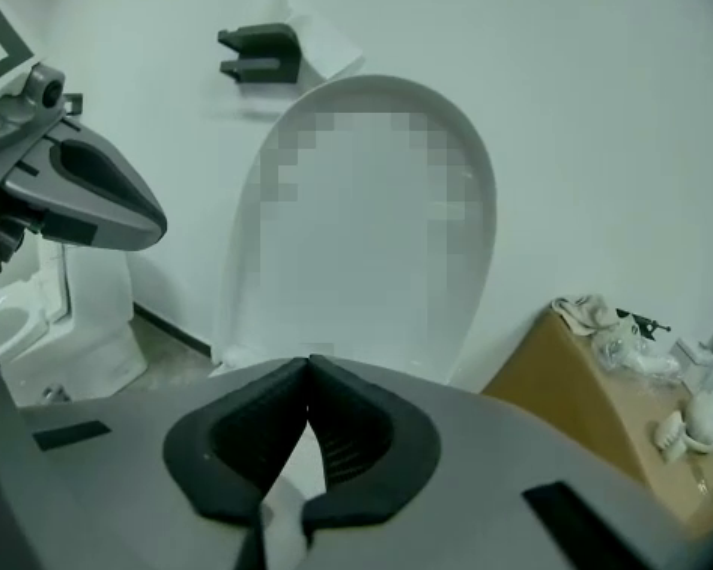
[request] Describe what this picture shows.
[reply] A robot gripper's view of a bathroom-like space with a raised toilet lid against a pale wall, another gripper at the left, and a brown box-like surface holding small items at the right.
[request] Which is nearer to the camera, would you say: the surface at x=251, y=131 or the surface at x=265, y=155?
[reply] The surface at x=265, y=155.
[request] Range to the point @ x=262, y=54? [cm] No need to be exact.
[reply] 32 cm.
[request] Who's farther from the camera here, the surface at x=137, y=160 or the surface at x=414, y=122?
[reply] The surface at x=137, y=160.
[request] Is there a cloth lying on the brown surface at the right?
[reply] Yes, there is.
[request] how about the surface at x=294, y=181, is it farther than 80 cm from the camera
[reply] No.
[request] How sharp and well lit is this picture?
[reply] It is evenly lit but a bit soft, with a greenish tint and a pixelated patch in the middle.
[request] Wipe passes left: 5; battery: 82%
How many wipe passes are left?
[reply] 5 passes
